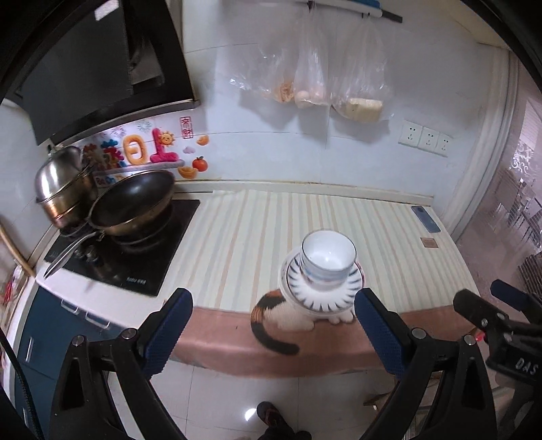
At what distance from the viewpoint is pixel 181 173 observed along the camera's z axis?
2.316ft

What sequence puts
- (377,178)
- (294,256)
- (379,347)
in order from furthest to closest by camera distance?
(377,178) → (294,256) → (379,347)

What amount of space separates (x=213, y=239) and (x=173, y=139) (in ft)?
1.240

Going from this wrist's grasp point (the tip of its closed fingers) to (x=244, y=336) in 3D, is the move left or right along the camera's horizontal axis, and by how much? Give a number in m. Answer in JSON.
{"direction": "left", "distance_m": 0.057}

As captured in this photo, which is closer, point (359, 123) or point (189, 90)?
point (189, 90)

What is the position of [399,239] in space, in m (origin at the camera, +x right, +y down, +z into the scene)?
(0.400, 0.033, 0.571)

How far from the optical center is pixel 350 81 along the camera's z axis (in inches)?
15.90

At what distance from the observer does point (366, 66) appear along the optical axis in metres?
0.363

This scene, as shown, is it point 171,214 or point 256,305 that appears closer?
point 256,305

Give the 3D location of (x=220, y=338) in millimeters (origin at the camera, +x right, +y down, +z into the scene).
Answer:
(-105, 220, 371)

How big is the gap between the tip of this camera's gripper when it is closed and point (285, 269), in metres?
0.334

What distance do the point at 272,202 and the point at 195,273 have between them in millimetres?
340

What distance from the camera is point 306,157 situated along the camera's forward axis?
64.3 cm

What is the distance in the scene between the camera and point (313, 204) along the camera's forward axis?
68.6cm

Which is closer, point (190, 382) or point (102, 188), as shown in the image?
point (102, 188)

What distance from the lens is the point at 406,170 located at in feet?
2.065

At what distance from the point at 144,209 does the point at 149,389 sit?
0.678 meters

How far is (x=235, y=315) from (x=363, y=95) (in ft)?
1.989

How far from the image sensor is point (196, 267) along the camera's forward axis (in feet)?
1.644

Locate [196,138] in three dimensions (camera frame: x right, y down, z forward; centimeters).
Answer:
(-24.9, -29.7, 61.0)

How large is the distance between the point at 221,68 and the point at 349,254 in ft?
1.916

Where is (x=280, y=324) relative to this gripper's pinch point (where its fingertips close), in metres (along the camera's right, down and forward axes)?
(0.018, 0.161, 0.267)

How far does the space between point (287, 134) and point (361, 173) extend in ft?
0.941

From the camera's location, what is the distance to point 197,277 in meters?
0.480

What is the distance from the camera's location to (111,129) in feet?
1.811

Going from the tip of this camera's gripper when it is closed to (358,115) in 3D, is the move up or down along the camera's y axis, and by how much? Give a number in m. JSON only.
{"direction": "up", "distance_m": 0.334}

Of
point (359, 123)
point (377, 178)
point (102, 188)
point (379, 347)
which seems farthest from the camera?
point (102, 188)
